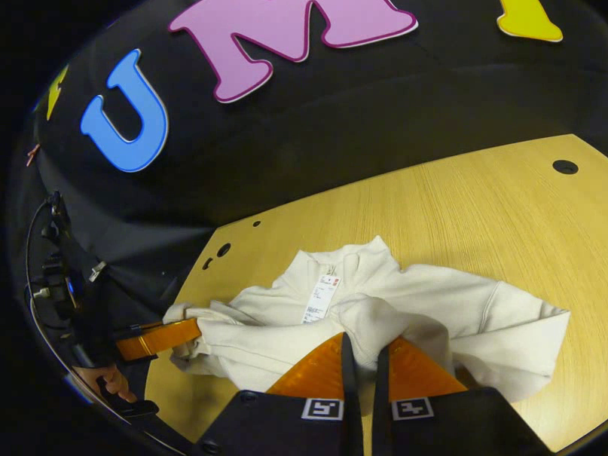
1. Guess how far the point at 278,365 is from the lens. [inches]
About 6.2 in.
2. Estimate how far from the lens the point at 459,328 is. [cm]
About 19.9 cm.
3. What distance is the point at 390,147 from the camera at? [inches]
About 18.0 in.
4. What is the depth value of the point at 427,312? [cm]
About 23.9 cm.
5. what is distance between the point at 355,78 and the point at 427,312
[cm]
About 42.0 cm.
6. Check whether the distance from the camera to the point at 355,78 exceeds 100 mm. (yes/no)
Yes.
